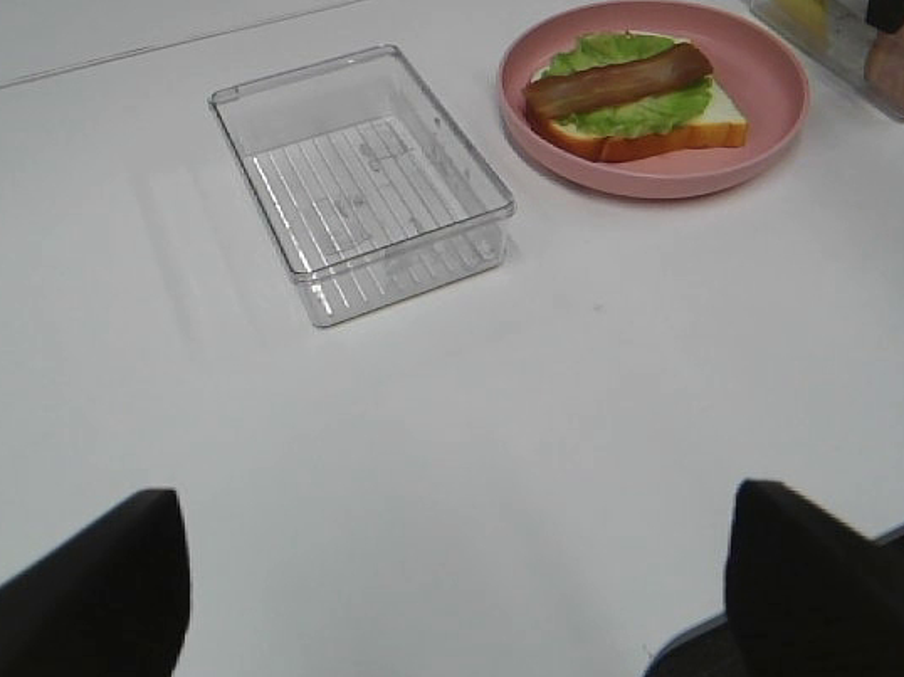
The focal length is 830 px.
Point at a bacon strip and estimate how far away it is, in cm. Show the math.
Position in the image: (553, 96)
Edges: (529, 103), (708, 59)
Size in the image = sqrt((708 - 529)**2 + (103 - 59)**2) = 184 px
True size ~ 12.8 cm
Distance = focal length * true size / size in the image = 830 * 12.8 / 184 = 57.7 cm
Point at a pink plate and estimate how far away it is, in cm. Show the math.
Position in the image: (758, 71)
Edges: (499, 99), (807, 99)
Size in the image = 807 - 499 = 308 px
True size ~ 20.3 cm
Distance = focal length * true size / size in the image = 830 * 20.3 / 308 = 54.7 cm
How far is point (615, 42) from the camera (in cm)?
60.1
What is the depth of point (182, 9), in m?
0.713
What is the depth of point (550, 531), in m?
0.388
